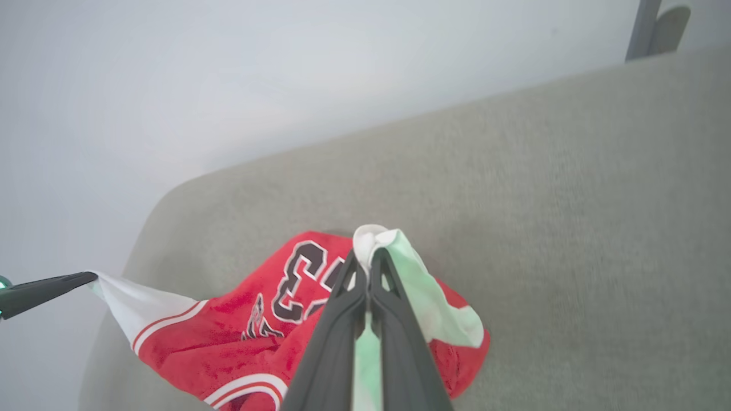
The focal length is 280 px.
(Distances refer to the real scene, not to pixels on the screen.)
1. How far is pixel [337, 31] from pixel [260, 102]? Roughly is fine. Tell me briefly.
It comes to 9 inches.
2. Which is further into the scene, pixel [109, 109] or pixel [337, 31]? Tell me briefly.
Pixel [109, 109], it's more distant.
3. Please estimate how far pixel [478, 123] lies from pixel [84, 120]. Roughly is fine. Tell me briefly.
Around 31 inches.
